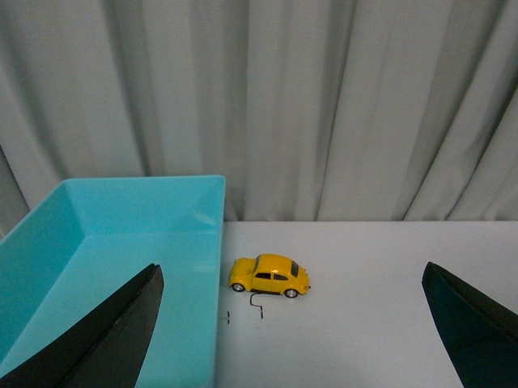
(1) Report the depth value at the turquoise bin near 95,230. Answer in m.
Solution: 0.517
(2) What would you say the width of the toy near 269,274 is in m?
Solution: 0.049
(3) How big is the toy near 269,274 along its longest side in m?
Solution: 0.102
